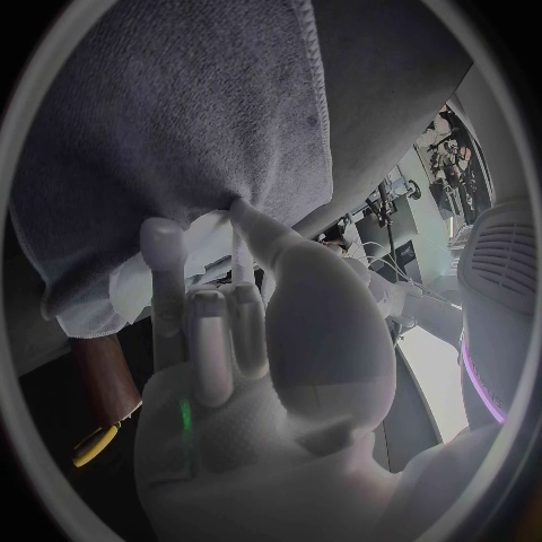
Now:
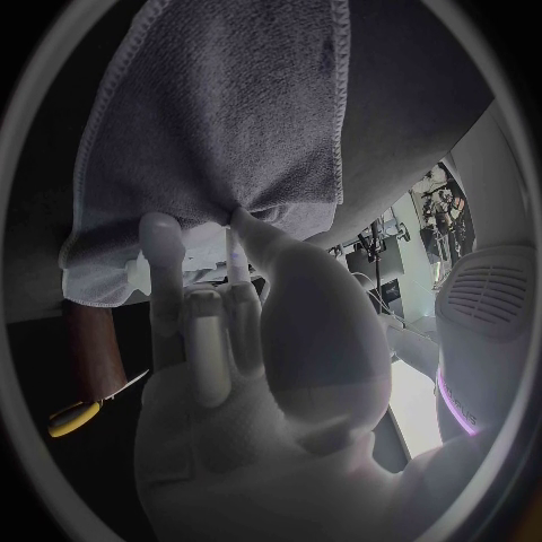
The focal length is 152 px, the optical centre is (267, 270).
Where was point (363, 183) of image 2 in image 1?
[361, 136]
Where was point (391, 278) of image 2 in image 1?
[405, 240]
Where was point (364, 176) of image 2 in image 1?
[360, 126]
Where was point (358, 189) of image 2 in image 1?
[356, 145]
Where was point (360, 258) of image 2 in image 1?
[371, 223]
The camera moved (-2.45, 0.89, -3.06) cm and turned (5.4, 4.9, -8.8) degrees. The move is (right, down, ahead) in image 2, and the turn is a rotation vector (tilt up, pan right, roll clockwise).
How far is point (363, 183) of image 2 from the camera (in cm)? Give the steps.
In image 1: (361, 136)
Lens distortion: too large to triangulate
Depth by eye ≈ 15.2 cm
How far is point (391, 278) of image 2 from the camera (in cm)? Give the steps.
In image 1: (405, 240)
Lens distortion: too large to triangulate
Depth by eye ≈ 115.9 cm
